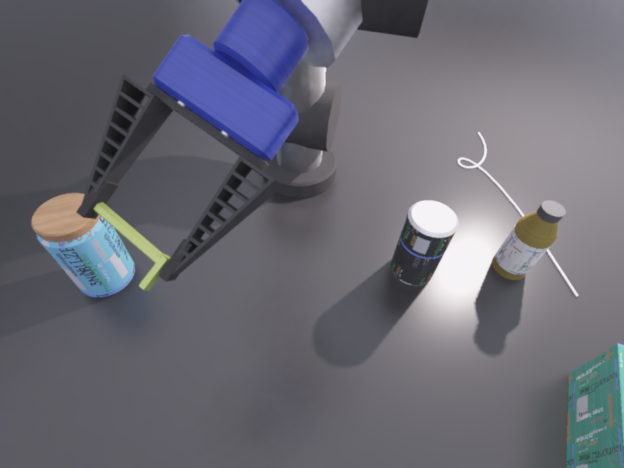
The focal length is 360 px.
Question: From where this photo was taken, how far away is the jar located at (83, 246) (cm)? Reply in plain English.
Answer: The estimated depth of the jar located at (83, 246) from the camera is 44.0cm.

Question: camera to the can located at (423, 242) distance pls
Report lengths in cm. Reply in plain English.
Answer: Judging by eye, the can located at (423, 242) is 47.5cm from the camera.

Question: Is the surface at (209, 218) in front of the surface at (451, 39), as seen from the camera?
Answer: Yes

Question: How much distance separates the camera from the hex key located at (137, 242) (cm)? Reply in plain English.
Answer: Measured from the camera, the hex key located at (137, 242) is 23.0cm away.

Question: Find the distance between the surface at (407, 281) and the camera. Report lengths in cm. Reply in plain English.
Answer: The depth of the surface at (407, 281) is 54.4cm.

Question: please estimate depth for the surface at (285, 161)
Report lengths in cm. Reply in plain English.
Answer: The camera's distance to the surface at (285, 161) comes out to 64.8cm.

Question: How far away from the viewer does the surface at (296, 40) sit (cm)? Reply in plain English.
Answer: The camera sees the surface at (296, 40) at a depth of 21.6cm.

